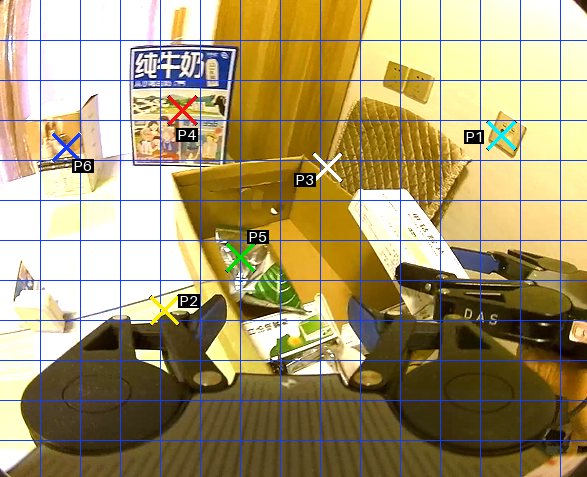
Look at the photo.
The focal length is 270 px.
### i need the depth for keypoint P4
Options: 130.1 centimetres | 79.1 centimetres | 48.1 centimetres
48.1 centimetres

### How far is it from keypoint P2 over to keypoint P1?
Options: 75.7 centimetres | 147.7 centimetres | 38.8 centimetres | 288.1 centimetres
75.7 centimetres

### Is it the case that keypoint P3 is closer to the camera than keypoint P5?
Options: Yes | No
No

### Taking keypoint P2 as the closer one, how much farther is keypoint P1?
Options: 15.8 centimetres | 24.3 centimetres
15.8 centimetres

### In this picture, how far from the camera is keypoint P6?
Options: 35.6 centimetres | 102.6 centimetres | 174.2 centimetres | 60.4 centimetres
35.6 centimetres

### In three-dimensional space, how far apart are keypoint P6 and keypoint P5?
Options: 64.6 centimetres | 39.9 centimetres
39.9 centimetres

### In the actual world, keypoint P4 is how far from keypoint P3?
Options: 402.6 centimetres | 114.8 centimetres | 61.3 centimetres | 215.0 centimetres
61.3 centimetres

